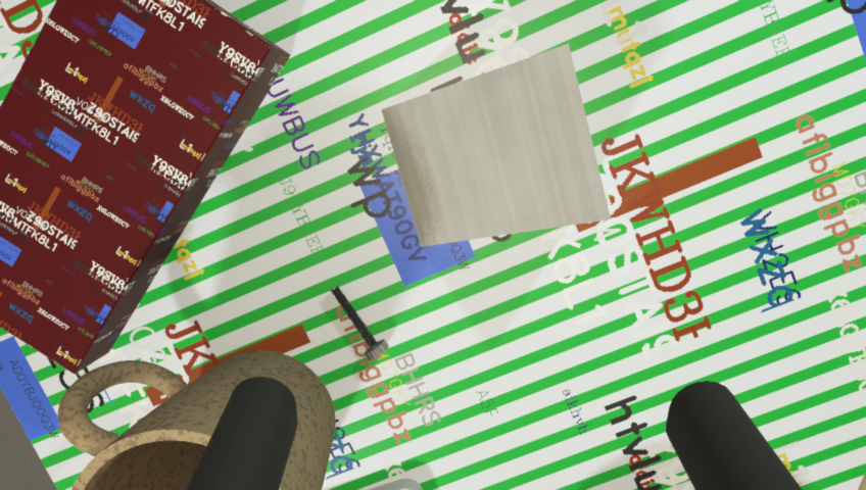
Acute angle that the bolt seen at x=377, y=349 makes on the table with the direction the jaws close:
56 deg
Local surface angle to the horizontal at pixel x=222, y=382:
86 deg
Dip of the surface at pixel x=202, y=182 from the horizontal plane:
90 deg
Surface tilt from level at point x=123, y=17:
0 deg
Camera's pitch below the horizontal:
80 deg
